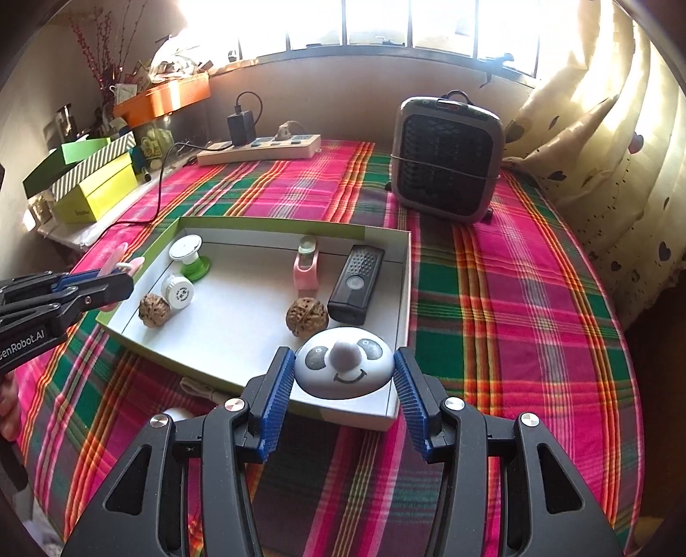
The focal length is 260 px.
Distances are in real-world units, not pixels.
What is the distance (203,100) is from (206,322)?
0.65 m

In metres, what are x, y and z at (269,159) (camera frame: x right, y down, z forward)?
(-0.128, -0.232, 0.424)

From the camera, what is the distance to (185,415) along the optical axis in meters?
0.12

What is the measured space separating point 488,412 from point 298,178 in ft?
1.18

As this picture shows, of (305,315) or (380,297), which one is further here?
(380,297)

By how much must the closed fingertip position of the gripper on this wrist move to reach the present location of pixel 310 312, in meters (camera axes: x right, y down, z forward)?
(-0.021, -0.020, 0.040)

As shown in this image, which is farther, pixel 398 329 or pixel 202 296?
pixel 202 296

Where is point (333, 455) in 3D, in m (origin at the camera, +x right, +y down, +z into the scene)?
(-0.004, 0.096, 0.130)

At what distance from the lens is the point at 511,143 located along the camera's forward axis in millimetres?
373

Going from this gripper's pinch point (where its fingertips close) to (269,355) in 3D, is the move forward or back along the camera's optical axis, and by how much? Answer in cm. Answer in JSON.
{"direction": "forward", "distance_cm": 4.3}

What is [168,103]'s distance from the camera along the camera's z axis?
38.7 cm

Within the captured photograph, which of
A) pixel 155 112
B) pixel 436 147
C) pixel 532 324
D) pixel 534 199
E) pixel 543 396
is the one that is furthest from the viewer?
pixel 155 112

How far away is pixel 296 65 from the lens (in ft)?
1.43

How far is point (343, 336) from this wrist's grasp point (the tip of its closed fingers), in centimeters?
2.4

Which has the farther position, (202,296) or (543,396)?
(202,296)

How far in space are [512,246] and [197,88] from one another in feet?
2.38

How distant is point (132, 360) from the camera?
16.7 cm

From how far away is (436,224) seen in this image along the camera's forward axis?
0.27 meters

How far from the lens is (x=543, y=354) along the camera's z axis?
0.16 meters

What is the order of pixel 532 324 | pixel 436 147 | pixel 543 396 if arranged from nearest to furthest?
pixel 543 396 → pixel 532 324 → pixel 436 147

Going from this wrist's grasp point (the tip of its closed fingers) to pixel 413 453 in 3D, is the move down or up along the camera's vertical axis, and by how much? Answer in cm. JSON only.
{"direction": "down", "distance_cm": 6.0}

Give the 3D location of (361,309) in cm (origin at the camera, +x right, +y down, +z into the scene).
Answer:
(1.3, 1.4, 17.1)

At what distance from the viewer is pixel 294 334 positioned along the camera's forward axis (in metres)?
0.17

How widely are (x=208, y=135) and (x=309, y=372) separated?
0.75m

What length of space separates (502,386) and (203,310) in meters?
0.24

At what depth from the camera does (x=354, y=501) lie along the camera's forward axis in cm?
11.0

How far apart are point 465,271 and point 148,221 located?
41.7 cm
